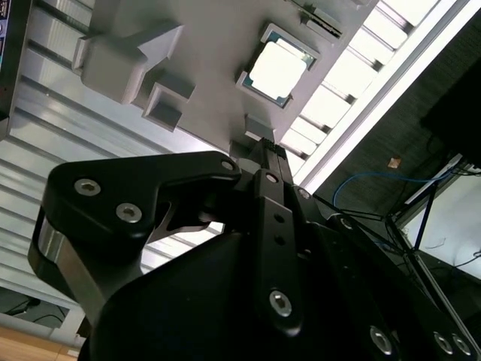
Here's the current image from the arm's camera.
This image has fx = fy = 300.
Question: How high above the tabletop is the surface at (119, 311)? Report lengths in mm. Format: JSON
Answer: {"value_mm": 270}

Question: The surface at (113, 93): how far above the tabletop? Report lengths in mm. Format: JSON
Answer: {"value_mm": 141}

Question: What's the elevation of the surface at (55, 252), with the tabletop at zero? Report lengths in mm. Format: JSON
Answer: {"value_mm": 249}

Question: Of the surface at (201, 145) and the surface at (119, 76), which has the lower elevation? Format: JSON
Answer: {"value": "surface at (201, 145)"}

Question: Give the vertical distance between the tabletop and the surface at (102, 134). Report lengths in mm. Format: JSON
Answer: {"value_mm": 0}

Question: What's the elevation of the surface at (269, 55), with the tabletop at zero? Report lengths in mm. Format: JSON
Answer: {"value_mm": 15}

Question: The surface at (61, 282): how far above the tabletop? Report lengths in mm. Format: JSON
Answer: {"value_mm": 250}

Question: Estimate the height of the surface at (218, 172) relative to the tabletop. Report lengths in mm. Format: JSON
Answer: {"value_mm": 208}

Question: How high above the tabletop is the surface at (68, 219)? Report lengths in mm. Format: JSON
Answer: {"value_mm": 249}

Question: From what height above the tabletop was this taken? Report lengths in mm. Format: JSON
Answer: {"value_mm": 302}

